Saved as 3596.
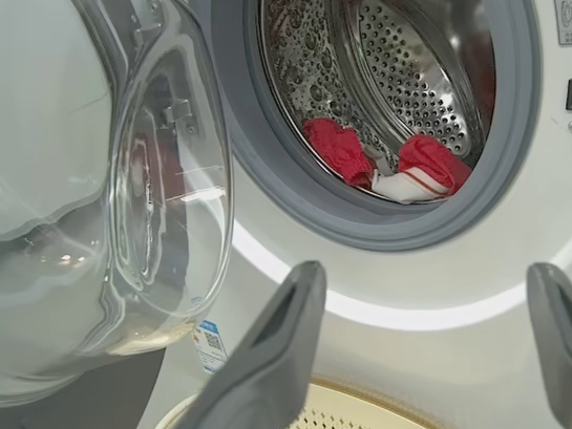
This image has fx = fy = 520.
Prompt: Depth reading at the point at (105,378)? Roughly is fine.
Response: It's 14 inches away.

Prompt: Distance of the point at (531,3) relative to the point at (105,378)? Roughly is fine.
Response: I'd say 14 inches.

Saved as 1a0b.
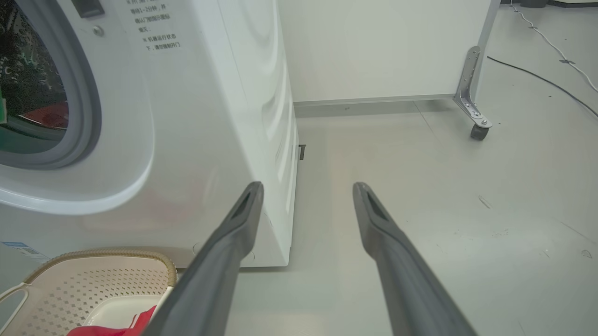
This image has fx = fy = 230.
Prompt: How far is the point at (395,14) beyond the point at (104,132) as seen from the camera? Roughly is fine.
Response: About 14 inches further away.

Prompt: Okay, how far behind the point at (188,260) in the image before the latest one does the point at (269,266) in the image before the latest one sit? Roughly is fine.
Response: It's 9 inches deeper.

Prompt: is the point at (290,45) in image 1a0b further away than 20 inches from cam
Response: Yes.

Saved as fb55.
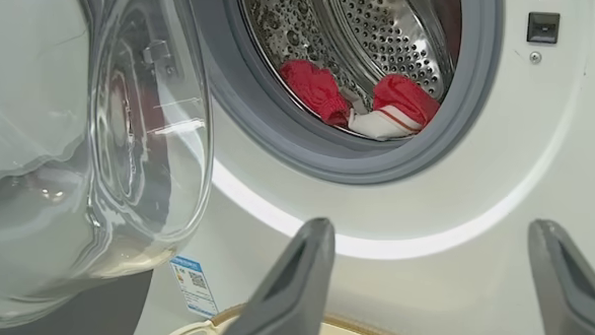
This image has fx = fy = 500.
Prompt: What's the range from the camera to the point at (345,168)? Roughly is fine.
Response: Its depth is about 19 inches.

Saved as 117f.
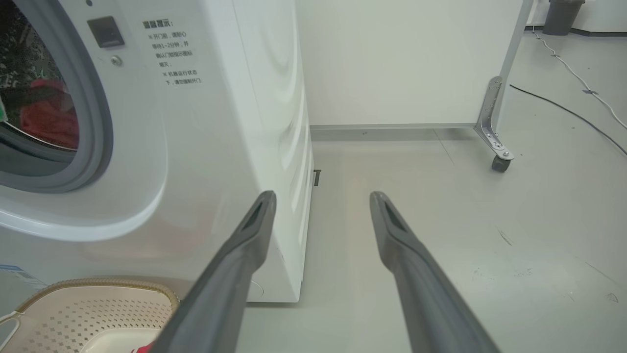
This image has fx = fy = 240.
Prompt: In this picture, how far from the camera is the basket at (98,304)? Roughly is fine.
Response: Looks like 15 inches.

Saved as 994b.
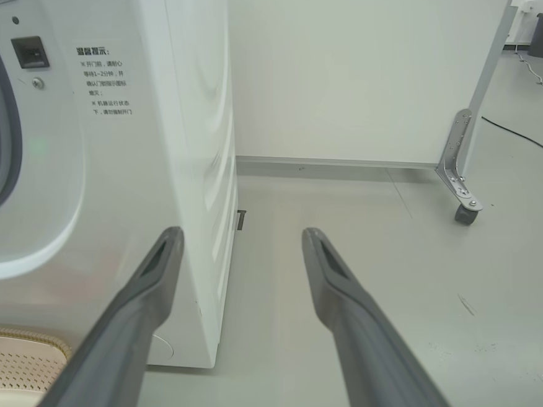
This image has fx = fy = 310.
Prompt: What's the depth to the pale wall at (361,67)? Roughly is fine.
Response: The depth is 28 inches.

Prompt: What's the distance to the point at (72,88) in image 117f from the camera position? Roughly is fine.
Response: Approximately 8 inches.

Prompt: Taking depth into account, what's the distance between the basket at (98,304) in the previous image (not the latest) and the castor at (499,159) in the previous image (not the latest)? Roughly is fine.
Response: My estimate is 38 inches.

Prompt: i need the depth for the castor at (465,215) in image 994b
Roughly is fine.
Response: The depth is 30 inches.

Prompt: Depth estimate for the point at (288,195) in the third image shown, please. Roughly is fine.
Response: The depth is 21 inches.

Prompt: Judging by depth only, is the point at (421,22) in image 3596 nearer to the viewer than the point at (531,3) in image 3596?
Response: No.

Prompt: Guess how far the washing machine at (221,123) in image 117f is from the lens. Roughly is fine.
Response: The depth is 8 inches.

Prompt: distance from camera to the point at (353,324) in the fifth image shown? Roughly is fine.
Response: It's about 3 inches away.

